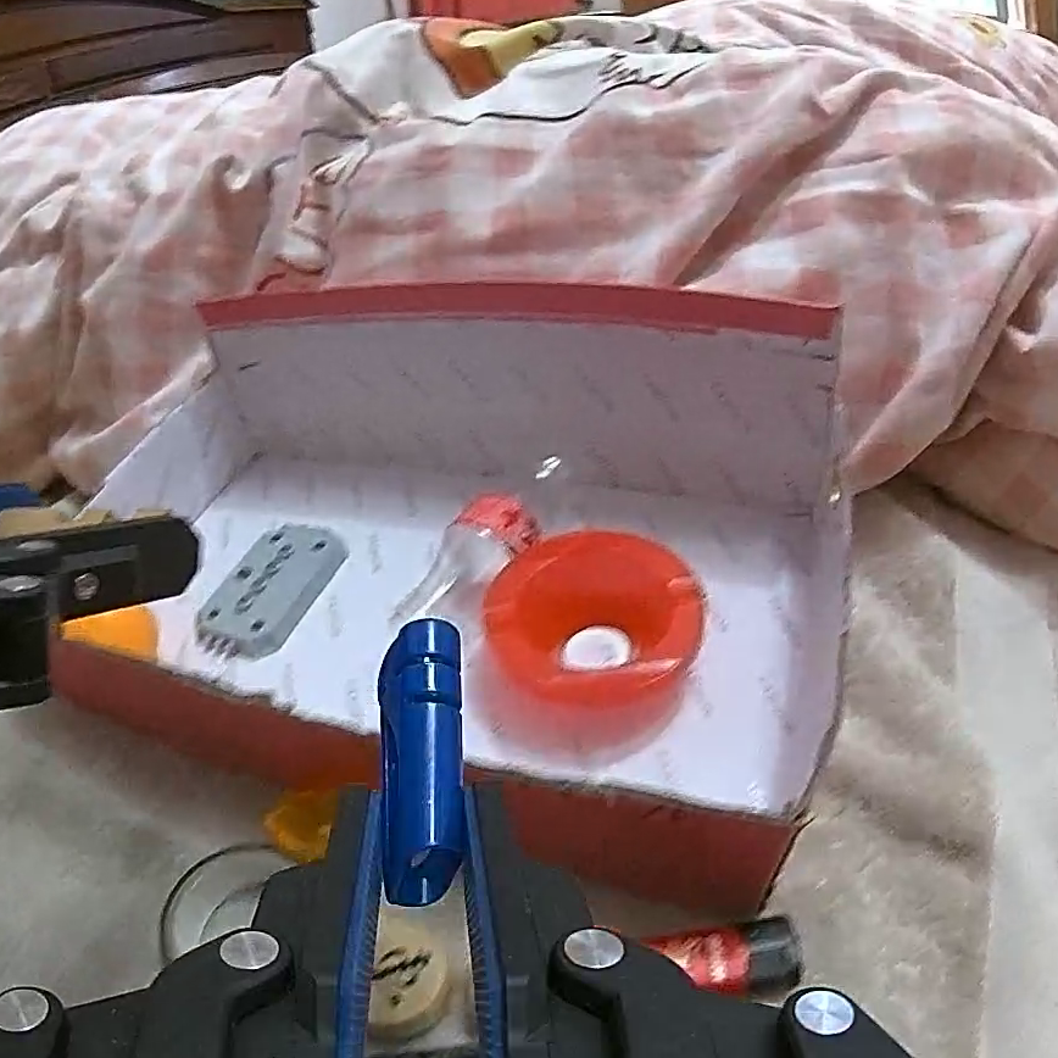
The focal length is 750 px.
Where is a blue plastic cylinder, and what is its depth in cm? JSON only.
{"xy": [419, 758], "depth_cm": 11.9}
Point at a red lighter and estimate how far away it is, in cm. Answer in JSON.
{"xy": [723, 952], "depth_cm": 15.9}
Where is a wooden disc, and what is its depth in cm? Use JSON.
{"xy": [412, 983], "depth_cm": 16.8}
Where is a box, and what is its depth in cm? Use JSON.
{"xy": [669, 842], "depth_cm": 16.0}
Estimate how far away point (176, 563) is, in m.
0.17
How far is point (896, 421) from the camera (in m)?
0.23
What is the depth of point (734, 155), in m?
0.24
